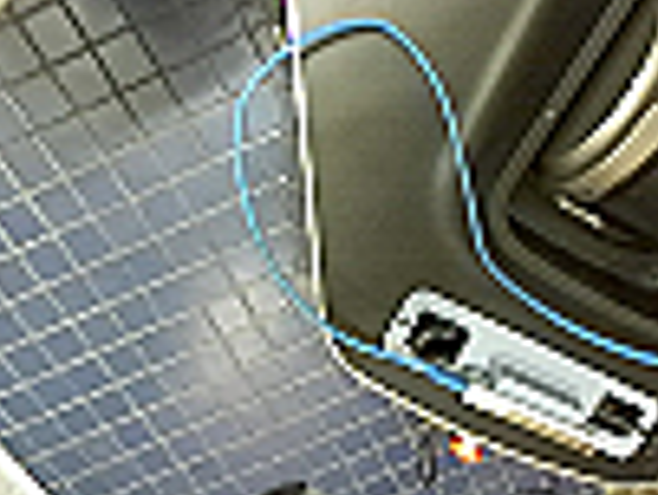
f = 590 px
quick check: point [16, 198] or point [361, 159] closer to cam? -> point [361, 159]
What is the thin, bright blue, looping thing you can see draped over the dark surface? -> A blue cable
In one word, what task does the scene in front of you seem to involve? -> Cabling
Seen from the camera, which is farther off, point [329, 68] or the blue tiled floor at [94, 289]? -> the blue tiled floor at [94, 289]
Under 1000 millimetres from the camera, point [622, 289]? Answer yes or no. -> yes
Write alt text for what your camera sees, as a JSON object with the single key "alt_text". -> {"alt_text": "A blue cable loops over the edge of a dark surface beside a pale rectangular device, with a bluish tiled floor below."}
